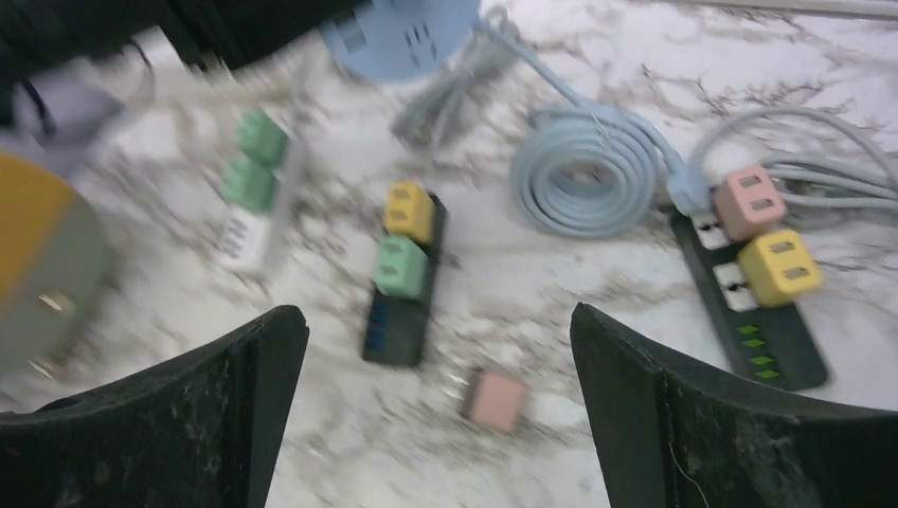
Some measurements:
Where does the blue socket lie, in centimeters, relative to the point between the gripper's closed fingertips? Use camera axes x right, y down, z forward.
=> (-2.7, -15.8, 12.1)
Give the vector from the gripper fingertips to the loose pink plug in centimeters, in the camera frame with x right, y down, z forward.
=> (3.9, 9.1, 20.1)
